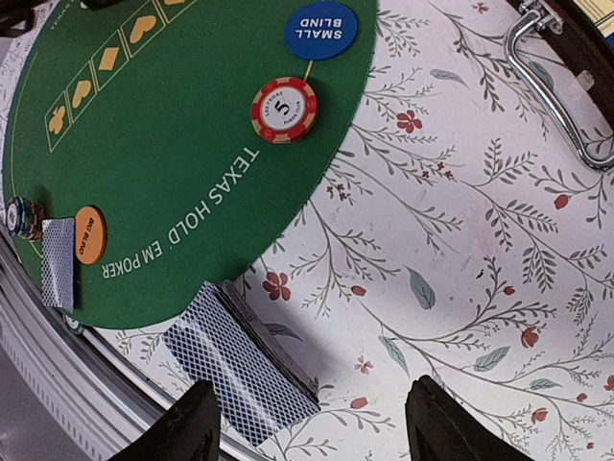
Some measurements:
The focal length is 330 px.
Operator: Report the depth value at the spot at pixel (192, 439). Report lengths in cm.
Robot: 7.2
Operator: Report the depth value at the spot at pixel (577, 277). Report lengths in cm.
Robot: 14.4
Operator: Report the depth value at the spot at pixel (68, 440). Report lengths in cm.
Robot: 25.5
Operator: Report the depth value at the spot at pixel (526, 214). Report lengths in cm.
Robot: 15.5
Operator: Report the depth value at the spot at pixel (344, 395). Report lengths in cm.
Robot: 17.9
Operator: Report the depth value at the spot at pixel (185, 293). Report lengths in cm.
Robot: 20.6
